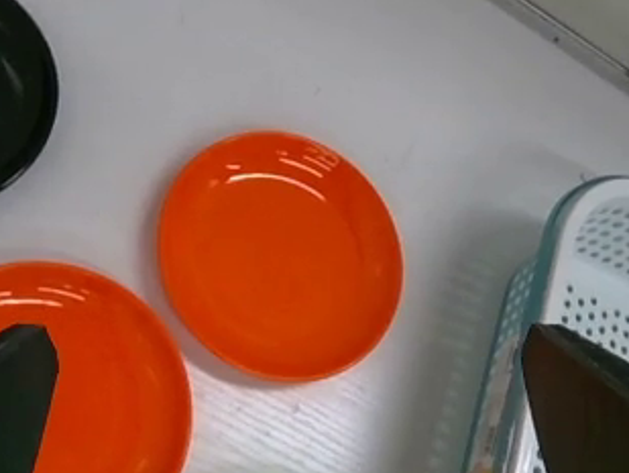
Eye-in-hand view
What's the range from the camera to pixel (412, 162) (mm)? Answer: About 536 mm from the camera.
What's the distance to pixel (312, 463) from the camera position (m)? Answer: Roughly 0.442 m.
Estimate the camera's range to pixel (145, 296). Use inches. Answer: Its depth is about 17.1 in.
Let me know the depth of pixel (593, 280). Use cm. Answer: 55.5 cm, roughly.
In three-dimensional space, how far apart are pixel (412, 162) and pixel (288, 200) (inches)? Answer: About 4.0 in, straight-line.
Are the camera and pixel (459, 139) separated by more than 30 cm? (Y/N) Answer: Y
